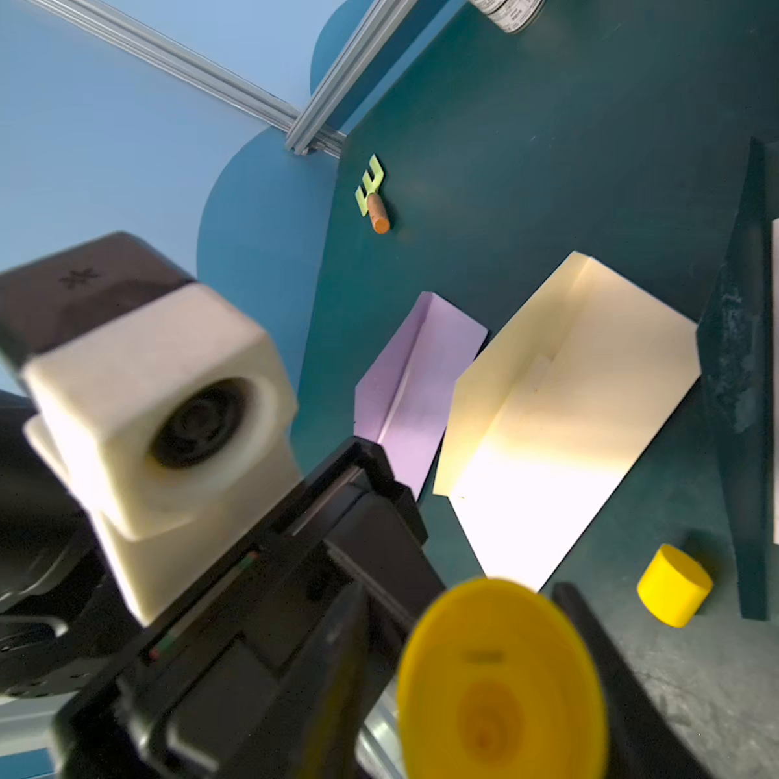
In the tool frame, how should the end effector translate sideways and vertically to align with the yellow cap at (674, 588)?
right by 0.104 meters, down by 0.096 meters

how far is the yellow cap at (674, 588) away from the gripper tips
roughly 0.163 meters

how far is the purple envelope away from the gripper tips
roughly 0.391 meters

